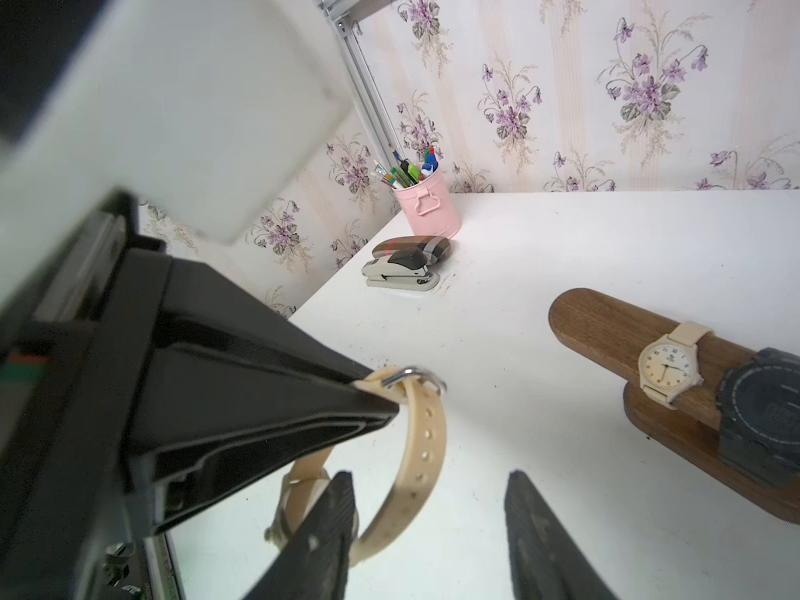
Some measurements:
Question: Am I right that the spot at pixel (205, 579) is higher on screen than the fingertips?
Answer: No.

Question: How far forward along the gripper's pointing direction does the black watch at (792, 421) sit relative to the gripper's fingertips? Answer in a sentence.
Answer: Along where the gripper points, the separation between its tips and the black watch at (792, 421) is 6.5 centimetres.

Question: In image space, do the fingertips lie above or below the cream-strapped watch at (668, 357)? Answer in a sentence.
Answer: The fingertips appear below the cream-strapped watch at (668, 357) in the shot.

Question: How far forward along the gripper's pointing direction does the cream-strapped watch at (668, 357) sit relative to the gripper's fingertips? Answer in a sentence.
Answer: Along where the gripper points, the separation between its tips and the cream-strapped watch at (668, 357) is 11.9 centimetres.

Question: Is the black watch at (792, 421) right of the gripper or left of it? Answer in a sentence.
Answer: To reach the black watch at (792, 421), the hand has to go right.

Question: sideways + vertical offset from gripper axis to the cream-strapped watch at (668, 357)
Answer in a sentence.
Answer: Aligning the claw with the cream-strapped watch at (668, 357) in the end effector's frame takes 15.8 centimetres right and 4.2 centimetres down.

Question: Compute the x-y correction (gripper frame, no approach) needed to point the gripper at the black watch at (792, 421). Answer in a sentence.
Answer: To line the gripper up with the black watch at (792, 421) in its own frame, it should move 18.6 centimetres right and 4.1 centimetres down.

